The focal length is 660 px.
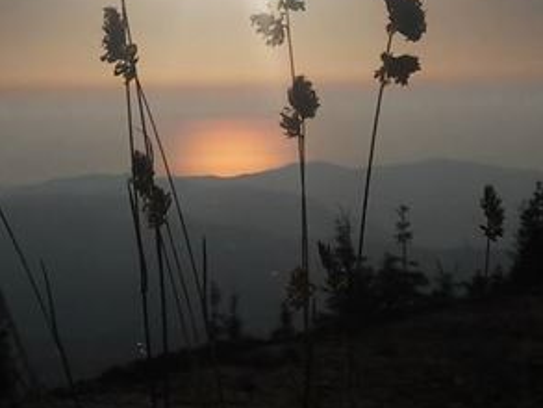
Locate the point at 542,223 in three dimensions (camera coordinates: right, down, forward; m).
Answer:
(8.92, 0.53, 24.72)

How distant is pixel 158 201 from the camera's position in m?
3.10

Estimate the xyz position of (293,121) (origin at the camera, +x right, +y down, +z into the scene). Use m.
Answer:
(0.10, -0.42, 3.37)

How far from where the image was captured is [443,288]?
22267mm

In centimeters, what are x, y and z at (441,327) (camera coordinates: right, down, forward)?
(389, 285, 1717)

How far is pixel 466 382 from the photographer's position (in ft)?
42.9

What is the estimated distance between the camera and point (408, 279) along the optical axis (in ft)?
101

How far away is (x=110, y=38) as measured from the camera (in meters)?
2.81

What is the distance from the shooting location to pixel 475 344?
51.1 ft

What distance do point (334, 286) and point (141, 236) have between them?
3.50ft

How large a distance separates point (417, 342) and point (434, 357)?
49.5 inches

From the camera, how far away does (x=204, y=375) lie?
14.5 meters

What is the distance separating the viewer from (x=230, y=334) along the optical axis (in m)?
40.5

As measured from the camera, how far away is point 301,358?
15402 mm
